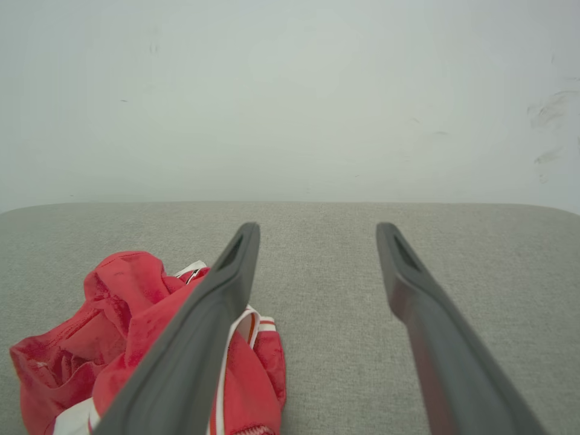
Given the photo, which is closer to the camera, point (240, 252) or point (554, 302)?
point (240, 252)

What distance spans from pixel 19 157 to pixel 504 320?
106.6cm

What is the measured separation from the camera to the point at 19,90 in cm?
68.2

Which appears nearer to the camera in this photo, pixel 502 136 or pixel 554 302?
pixel 554 302

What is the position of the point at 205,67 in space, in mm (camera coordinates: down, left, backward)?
(-289, 161, -573)

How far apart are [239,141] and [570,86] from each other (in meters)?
0.624

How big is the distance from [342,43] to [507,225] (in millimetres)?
400

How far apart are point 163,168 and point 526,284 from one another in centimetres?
71.0

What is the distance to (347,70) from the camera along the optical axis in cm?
52.3

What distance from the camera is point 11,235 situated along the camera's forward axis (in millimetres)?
507

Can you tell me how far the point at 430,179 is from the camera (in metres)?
0.589

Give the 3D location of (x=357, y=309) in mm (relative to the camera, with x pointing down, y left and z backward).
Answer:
(89, -67, -284)

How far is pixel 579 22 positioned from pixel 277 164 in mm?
580

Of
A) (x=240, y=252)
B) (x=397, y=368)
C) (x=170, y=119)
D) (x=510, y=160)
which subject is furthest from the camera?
(x=170, y=119)

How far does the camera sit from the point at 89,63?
2.023ft

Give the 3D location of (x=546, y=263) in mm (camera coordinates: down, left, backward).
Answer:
(54, -297, -310)

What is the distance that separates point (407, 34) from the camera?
475mm

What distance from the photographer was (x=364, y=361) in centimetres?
24.1

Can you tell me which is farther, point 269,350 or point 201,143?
point 201,143

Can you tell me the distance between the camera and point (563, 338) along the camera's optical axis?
0.768 ft

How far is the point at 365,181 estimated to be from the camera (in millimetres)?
621

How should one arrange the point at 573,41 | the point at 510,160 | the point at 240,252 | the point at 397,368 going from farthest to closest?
the point at 510,160
the point at 573,41
the point at 397,368
the point at 240,252

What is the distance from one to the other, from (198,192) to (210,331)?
0.683m
